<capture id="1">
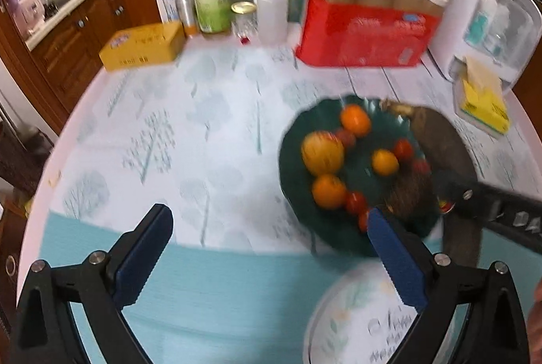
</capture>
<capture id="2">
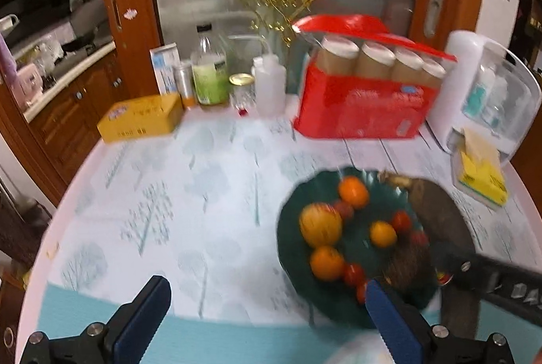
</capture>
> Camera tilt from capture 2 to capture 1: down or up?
Down
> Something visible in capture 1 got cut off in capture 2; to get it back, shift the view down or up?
Down
